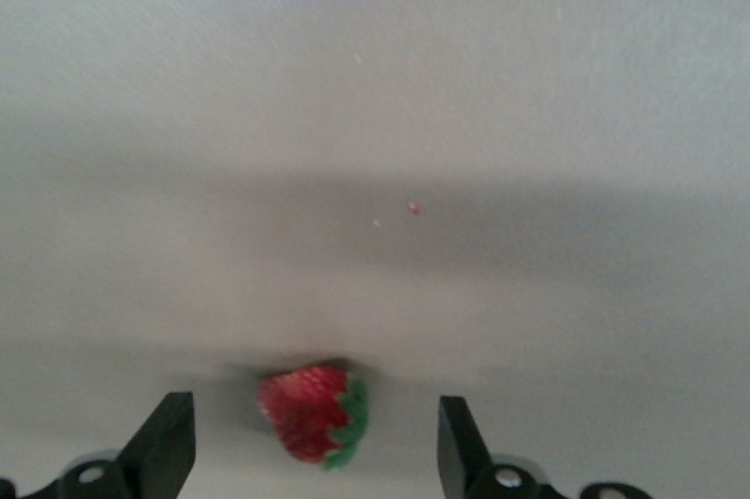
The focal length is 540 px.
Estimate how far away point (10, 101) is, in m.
0.160
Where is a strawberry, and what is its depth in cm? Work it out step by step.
Position in the image: (313, 405)
Endpoints: (304, 369), (332, 467)
Size in the image = sqrt((332 - 304)**2 + (467 - 369)**2) = 102 px
True size ~ 3.2 cm
Distance from the camera = focal length * true size / size in the image = 540 * 3.2 / 102 = 16.9 cm
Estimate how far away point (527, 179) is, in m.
0.170
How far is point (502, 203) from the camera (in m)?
0.171
